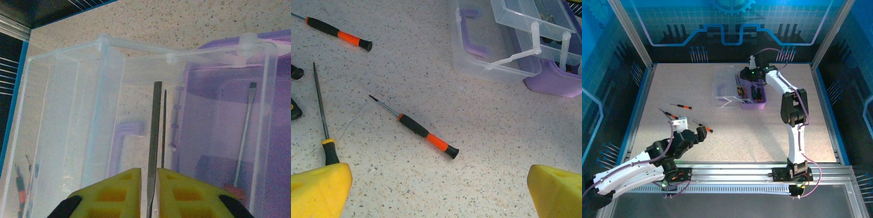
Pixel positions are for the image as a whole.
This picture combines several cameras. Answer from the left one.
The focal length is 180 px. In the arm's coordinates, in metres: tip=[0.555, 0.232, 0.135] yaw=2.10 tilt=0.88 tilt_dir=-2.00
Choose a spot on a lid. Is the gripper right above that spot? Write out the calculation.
Lid: at (68, 113)
Going straight down, the gripper lands at: (211, 163)
Gap right in the picture ≈ -0.086 m
Gap up in the picture ≈ 0.046 m
Picture right, in the arm's axes = (cos(yaw), sin(yaw)) = (cos(2.10), sin(2.10)) = (-0.505, 0.863)
Picture up, in the arm's axes = (-sin(yaw), cos(yaw)) = (-0.863, -0.505)
Move = gap right × picture right + gap up × picture up = -0.086 × (-0.505, 0.863) + 0.046 × (-0.863, -0.505) = (0.004, -0.097) m
New position = tip + move = (0.555, 0.232) + (0.004, -0.097) = (0.559, 0.135) m
Distance to move = √(0.004² + (-0.097)²) = 0.097 m
Lined up (within 0.02 m)? 0.097 ≥ 0.02, so no
